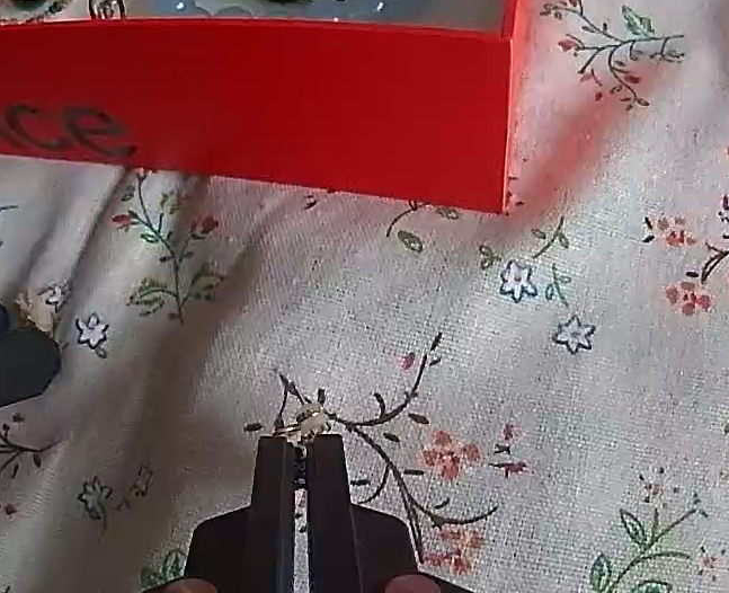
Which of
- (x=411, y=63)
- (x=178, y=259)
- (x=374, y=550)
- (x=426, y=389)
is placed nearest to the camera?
(x=374, y=550)

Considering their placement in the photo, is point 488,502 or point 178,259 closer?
point 488,502

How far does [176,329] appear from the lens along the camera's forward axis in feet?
0.55

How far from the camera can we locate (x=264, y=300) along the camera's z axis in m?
0.16

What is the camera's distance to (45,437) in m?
0.16

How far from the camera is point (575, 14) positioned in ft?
0.66

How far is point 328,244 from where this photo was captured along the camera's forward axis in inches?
6.60

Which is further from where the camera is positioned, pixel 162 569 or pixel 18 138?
pixel 18 138

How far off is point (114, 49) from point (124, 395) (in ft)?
0.27

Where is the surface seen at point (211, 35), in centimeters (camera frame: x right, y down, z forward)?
(-3.1, -5.4, 13.5)

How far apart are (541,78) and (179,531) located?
0.15 meters

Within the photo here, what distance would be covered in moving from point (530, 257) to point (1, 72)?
0.15m

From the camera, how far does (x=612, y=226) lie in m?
0.16

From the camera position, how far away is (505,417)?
0.484 feet

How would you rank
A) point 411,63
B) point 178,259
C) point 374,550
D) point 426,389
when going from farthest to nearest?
point 178,259 → point 426,389 → point 411,63 → point 374,550

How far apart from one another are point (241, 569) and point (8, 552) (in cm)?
9.0

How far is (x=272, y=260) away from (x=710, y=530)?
0.12 m

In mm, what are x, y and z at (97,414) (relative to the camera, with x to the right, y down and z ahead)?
(-65, 29, 159)

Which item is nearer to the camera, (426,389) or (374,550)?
(374,550)

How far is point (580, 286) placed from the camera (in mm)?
159

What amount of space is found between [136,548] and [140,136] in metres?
0.11

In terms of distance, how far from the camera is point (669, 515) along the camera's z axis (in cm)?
13.4

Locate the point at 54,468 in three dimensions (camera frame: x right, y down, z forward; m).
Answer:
(-0.074, 0.042, 0.152)
